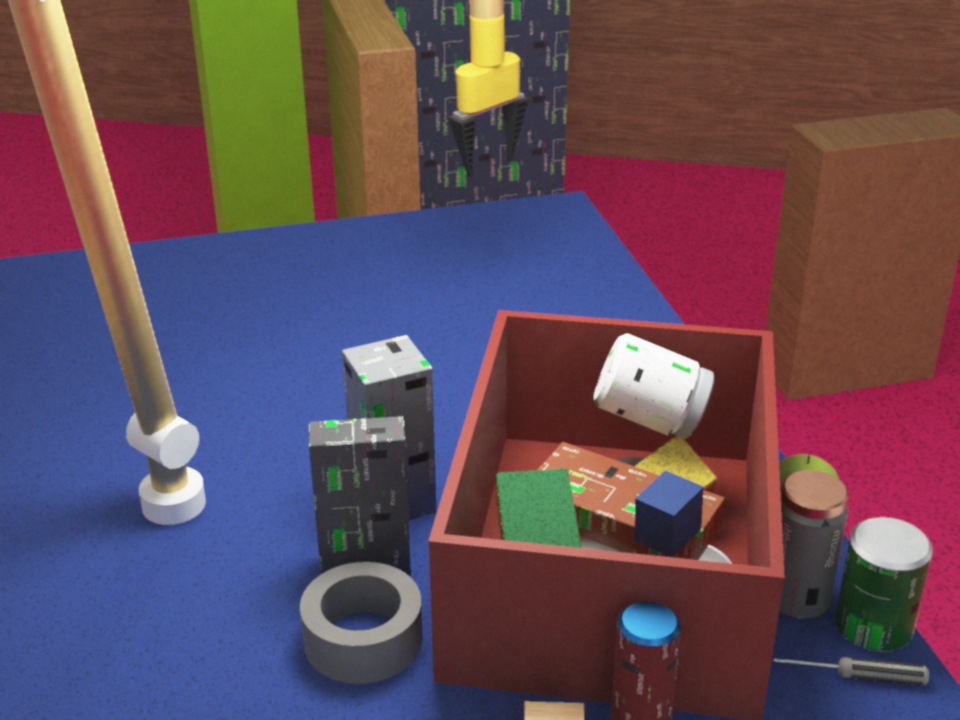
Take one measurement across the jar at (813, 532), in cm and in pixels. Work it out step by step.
Physical span ≈ 14.6 cm
Edge pixels: (813, 616), (814, 470)
Span in the image = √((814 − 813)² + (616 − 470)²) = 146 px
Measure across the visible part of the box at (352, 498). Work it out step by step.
Physical span ≈ 9.0 cm
Edge pixels: (314, 501), (406, 495)
Span in the image = √((406 − 314)² + (501 − 495)²) = 92 px
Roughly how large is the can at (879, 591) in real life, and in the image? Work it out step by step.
Physical span ≈ 12.7 cm
Edge pixels: (867, 649), (896, 519)
Span in the image = √((896 − 867)² + (649 − 519)²) = 133 px
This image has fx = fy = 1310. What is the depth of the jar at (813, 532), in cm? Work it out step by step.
Depth = focal length × physical span ÷ span in the image = 1310 × 14.6 ÷ 146 = 131.0 cm
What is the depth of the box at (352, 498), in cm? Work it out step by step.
Depth = focal length × physical span ÷ span in the image = 1310 × 9.0 ÷ 92 = 128.2 cm
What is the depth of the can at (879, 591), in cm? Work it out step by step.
Depth = focal length × physical span ÷ span in the image = 1310 × 12.7 ÷ 133 = 125.1 cm
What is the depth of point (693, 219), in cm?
383.7
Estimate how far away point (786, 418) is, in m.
2.973
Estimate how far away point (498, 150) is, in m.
3.347
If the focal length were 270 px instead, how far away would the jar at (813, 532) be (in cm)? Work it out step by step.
Depth = focal length × physical span ÷ span in the image = 270 × 14.6 ÷ 146 = 27.0 cm
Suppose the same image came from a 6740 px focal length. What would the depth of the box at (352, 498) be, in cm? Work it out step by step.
Depth = focal length × physical span ÷ span in the image = 6740 × 9.0 ÷ 92 = 659.3 cm
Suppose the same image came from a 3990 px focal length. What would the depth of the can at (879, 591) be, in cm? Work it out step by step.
Depth = focal length × physical span ÷ span in the image = 3990 × 12.7 ÷ 133 = 381.0 cm
